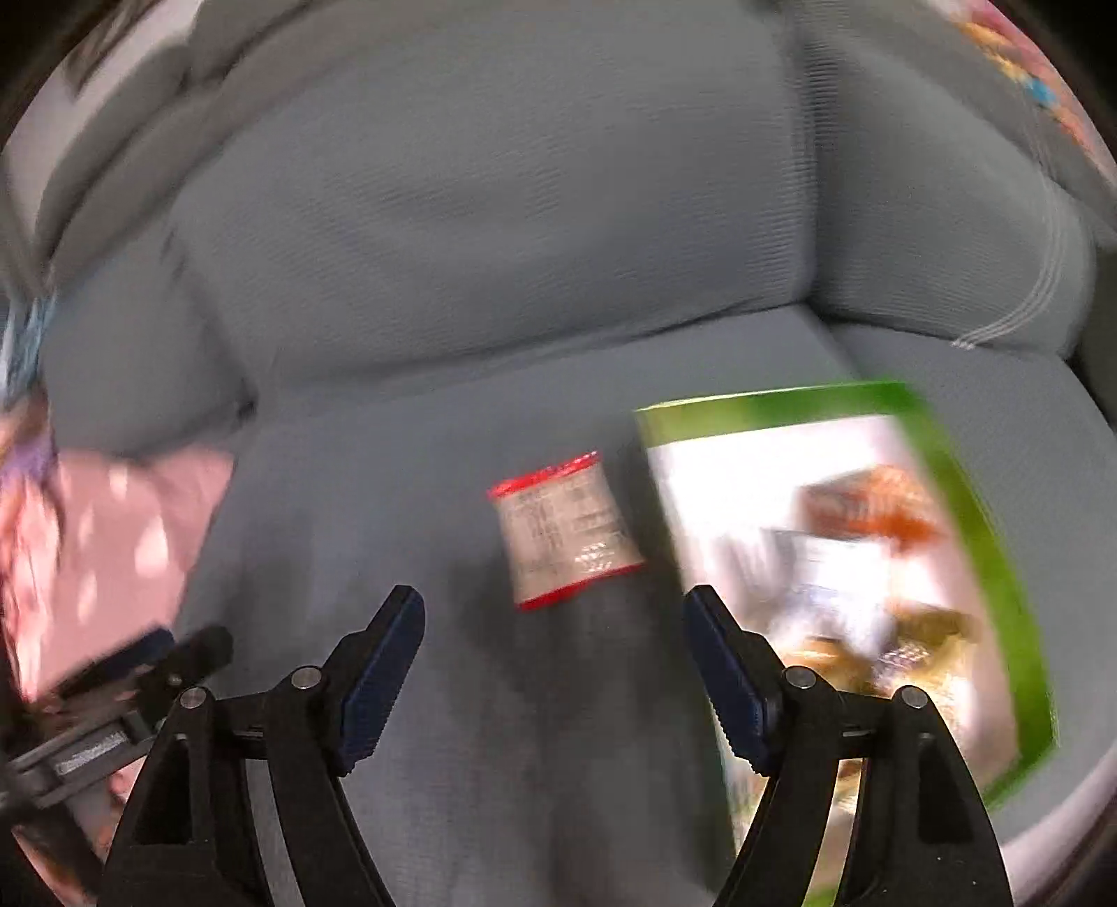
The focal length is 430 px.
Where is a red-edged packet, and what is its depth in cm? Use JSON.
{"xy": [564, 530], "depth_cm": 26.4}
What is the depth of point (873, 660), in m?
0.16
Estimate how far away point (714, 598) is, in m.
0.10
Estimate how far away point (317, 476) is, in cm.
36.6
